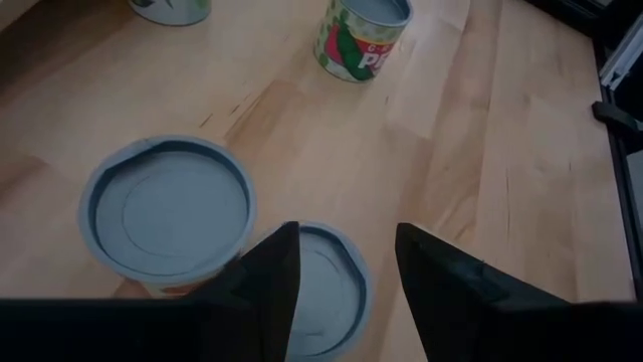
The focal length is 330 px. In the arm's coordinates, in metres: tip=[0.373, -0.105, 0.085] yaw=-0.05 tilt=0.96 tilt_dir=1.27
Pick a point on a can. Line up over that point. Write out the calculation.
Can: at (365, 23)
Where the gripper would land: (301, 289)
Gap right in the picture ≈ 0.030 m
Gap up in the picture ≈ 0.182 m
Picture right, in the arm's axes = (cos(yaw), sin(yaw)) = (cos(-0.05), sin(-0.05)) = (0.999, -0.050)
Picture up, in the arm's axes = (-sin(yaw), cos(yaw)) = (0.050, 0.999)
Move = gap right × picture right + gap up × picture up = 0.030 × (0.999, -0.050) + 0.182 × (0.050, 0.999) = (0.039, 0.180) m
Target = tip + move = (0.373, -0.105) + (0.039, 0.180) = (0.412, 0.075) m
Length of the move = √(0.039² + 0.180²) = 0.184 m
Lined up before moving (within 0.02 m)? 0.184 ≥ 0.02, so no
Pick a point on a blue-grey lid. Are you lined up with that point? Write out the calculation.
Blue-grey lid: at (168, 209)
Where the gripper would land: (301, 289)
Gap right in the picture ≈ -0.065 m
Gap up in the picture ≈ 0.021 m
Picture right, in the arm's axes = (cos(yaw), sin(yaw)) = (cos(-0.05), sin(-0.05)) = (0.999, -0.050)
Picture up, in the arm's axes = (-sin(yaw), cos(yaw)) = (0.050, 0.999)
Move = gap right × picture right + gap up × picture up = -0.065 × (0.999, -0.050) + 0.021 × (0.050, 0.999) = (-0.064, 0.024) m
Target = tip + move = (0.373, -0.105) + (-0.064, 0.024) = (0.309, -0.081) m
Length of the move = √((-0.064)² + 0.024²) = 0.068 m
Lined up (within 0.02 m)? 0.068 ≥ 0.02, so no
